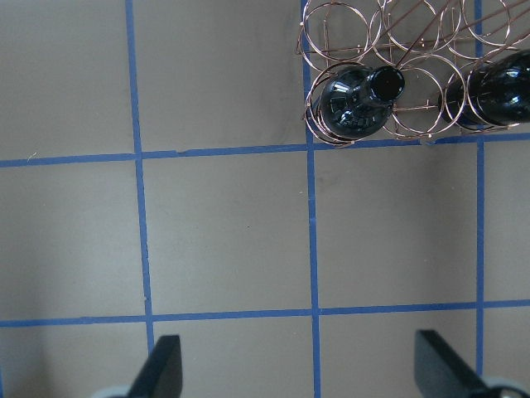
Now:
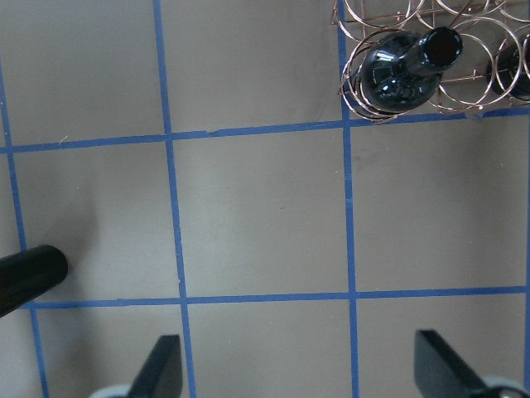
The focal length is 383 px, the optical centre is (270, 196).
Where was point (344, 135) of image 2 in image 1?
[308, 158]
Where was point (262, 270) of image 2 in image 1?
[228, 288]
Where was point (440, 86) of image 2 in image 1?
[393, 115]
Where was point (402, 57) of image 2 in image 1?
[355, 89]
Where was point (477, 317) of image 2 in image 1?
hidden
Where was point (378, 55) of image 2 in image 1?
[335, 86]
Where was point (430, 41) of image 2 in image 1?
[376, 78]
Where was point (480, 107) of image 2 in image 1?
[430, 135]
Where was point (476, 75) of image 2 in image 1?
[429, 105]
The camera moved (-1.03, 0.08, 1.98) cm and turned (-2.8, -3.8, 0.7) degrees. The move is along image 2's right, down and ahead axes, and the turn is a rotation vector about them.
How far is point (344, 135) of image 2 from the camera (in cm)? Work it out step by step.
Same point in image 1: (308, 158)
Lens distortion: small
Corrected for the turn = (308, 158) rotated by (2.8, 3.8, -0.7) degrees = (334, 138)
Disparity in x = 334 − 344 = -10 px
Pixels from centre = 334 − 270 = 64 px
Depth = (focal length × move right − pixels from centre × move ahead) ÷ disparity = (383 × (-1.03) − 64 × 1.98) ÷ (-10) = (-394.49 − 126.72) ÷ (-10) = -521.21 ÷ (-10) = 52.1 cm
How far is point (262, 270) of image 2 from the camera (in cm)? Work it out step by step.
Same point in image 1: (228, 288)
Lens distortion: small
Corrected for the turn = (228, 288) rotated by (2.8, 3.8, -0.7) degrees = (255, 268)
Disparity in x = 255 − 262 = -7 px, too small to triangulate
Estimated depth ≈ 54.8 cm
